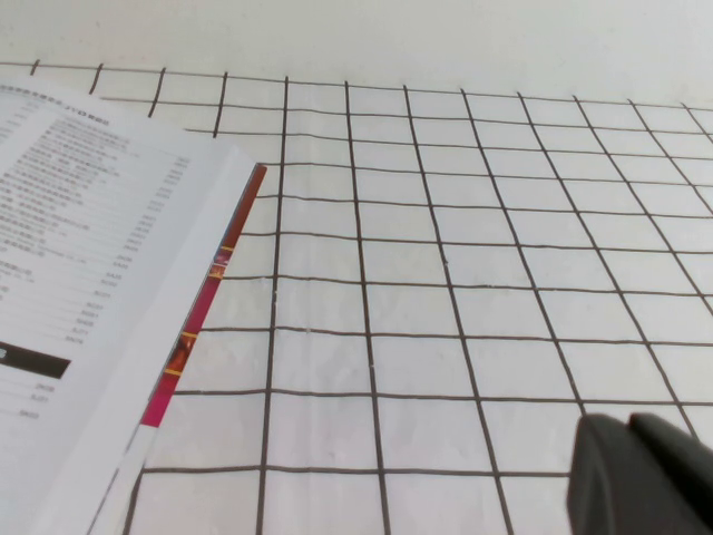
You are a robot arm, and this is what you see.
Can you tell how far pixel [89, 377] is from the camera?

29.4 cm.

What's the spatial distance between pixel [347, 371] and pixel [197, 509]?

9.4 cm.

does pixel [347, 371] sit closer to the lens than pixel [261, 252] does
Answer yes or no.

Yes.

